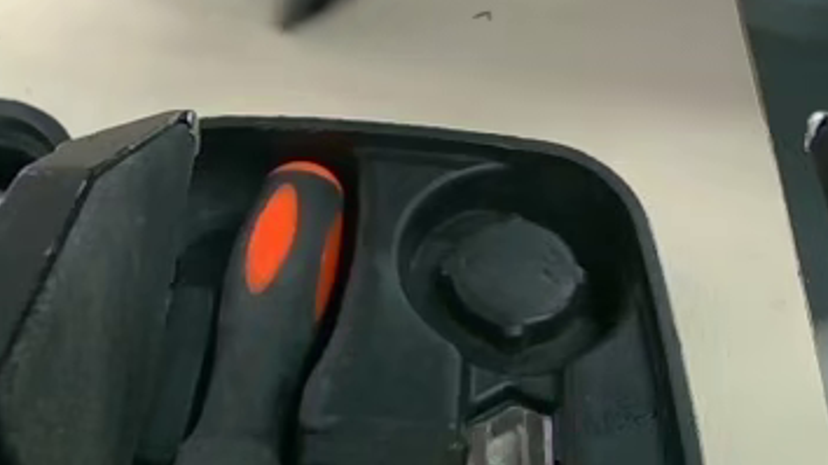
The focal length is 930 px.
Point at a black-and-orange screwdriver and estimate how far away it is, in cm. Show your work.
Location: (284, 260)
Edges: (210, 379), (296, 401)
Apparent size = sqrt((296 - 210)^2 + (401 - 379)^2) = 89 px
Actual size ≈ 2.0 cm
Distance = focal length * actual size / apparent size = 930 * 2.0 / 89 = 20.9 cm
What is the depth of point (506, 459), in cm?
19.7
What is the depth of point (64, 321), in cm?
6.8
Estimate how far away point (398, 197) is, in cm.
24.1
